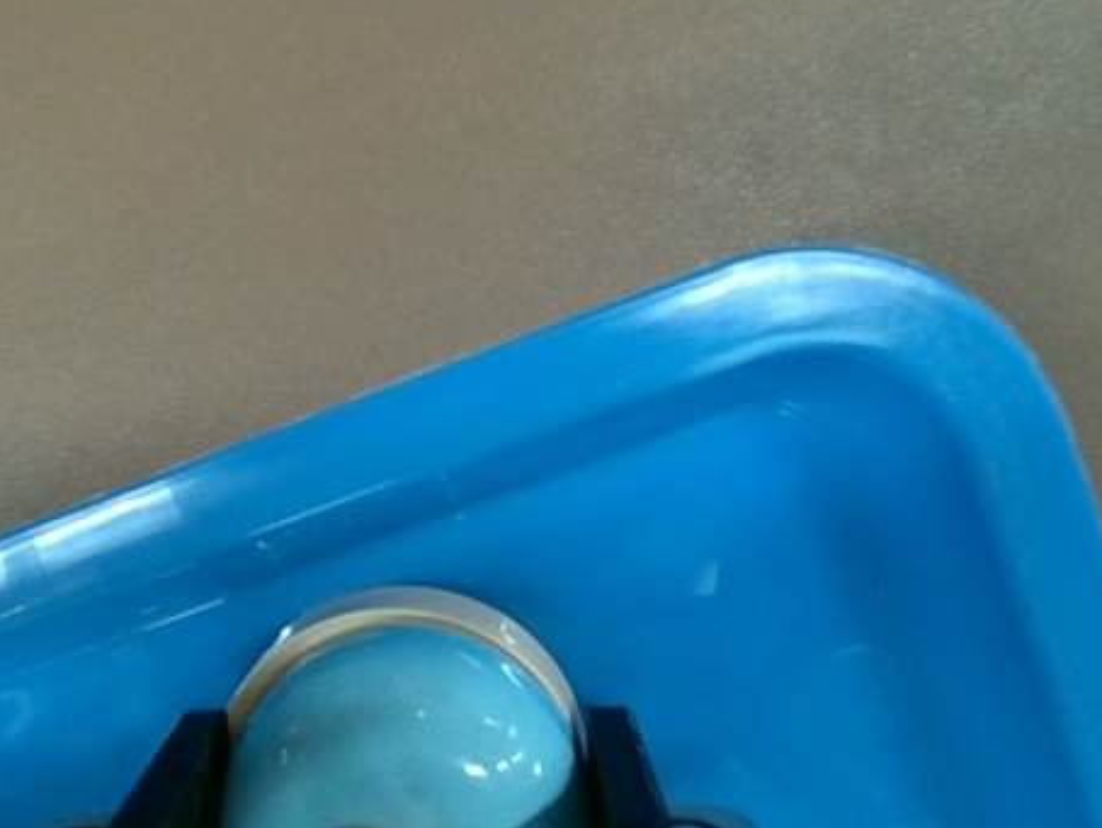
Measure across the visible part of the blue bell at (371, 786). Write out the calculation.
Physical size ≈ 5.3 cm
Edge pixels: (224, 786), (586, 786)
Size in pixels = 586 − 224 = 362 px
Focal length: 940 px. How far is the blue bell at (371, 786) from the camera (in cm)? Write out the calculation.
Distance = focal length × physical size ÷ size in pixels = 940 × 5.3 ÷ 362 = 13.8 cm
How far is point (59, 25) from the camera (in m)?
0.164
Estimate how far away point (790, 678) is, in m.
0.159
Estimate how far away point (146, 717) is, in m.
0.169
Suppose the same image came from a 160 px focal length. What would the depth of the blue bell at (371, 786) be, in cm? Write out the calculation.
Distance = focal length × physical size ÷ size in pixels = 160 × 5.3 ÷ 362 = 2.3 cm
